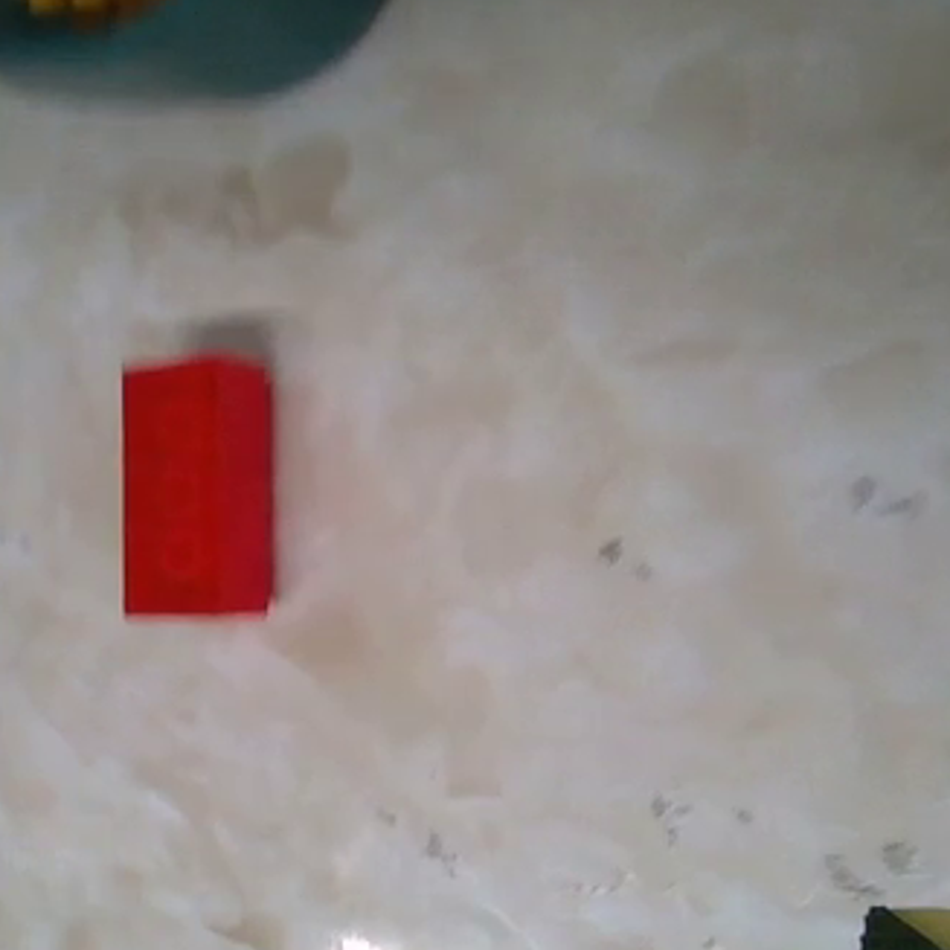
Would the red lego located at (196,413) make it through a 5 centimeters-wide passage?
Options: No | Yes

Yes

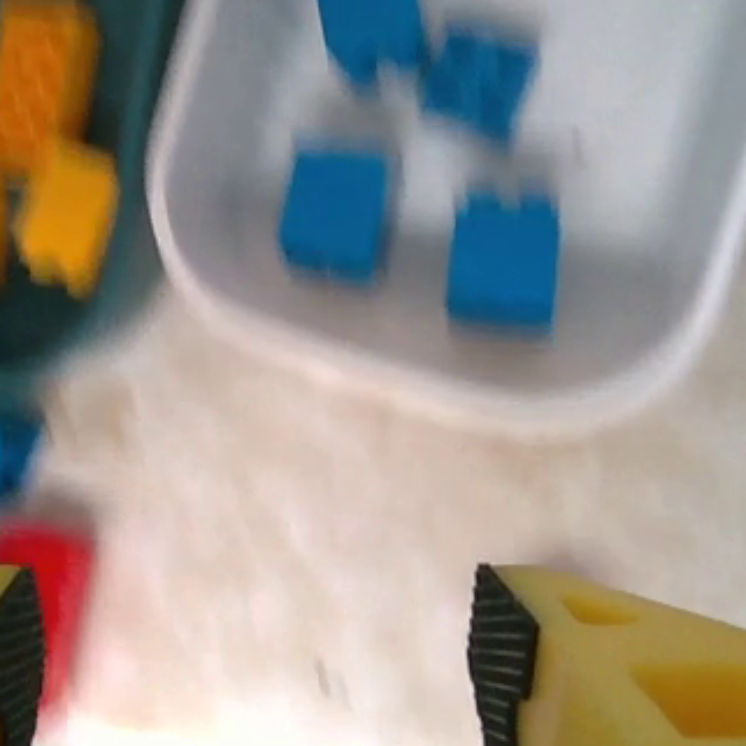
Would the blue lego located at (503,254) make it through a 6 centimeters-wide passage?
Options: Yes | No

Yes

